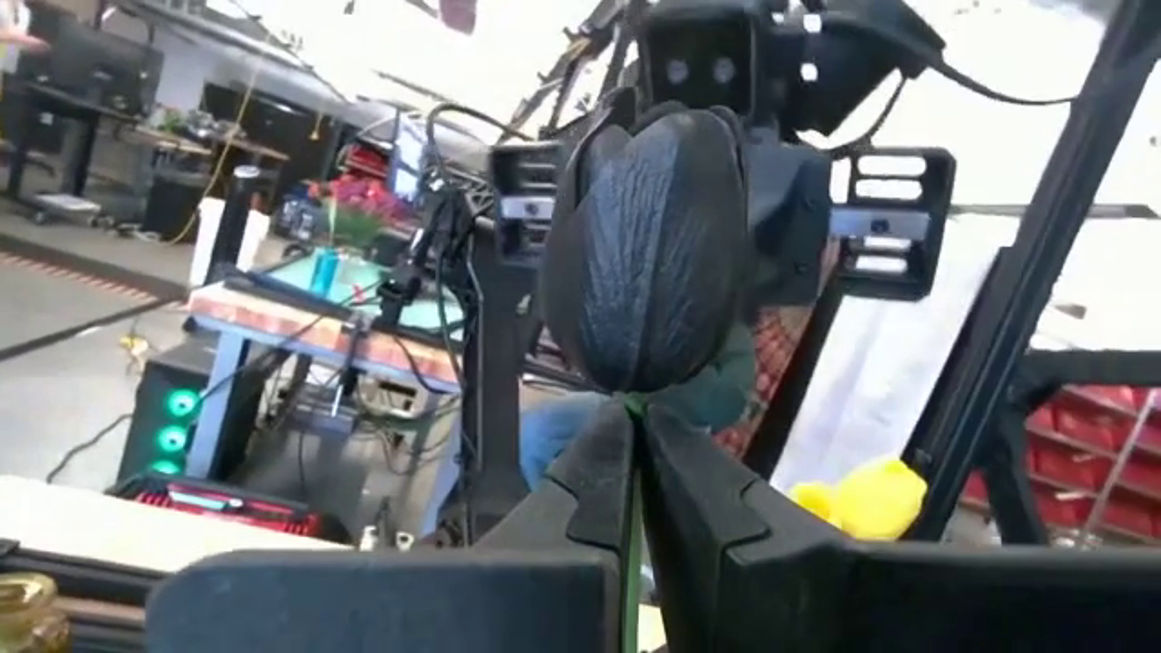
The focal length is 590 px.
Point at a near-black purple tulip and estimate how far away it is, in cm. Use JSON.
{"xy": [646, 245], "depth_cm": 9.0}
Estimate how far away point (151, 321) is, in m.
3.284
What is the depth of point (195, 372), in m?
1.726
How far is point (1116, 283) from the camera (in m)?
3.204
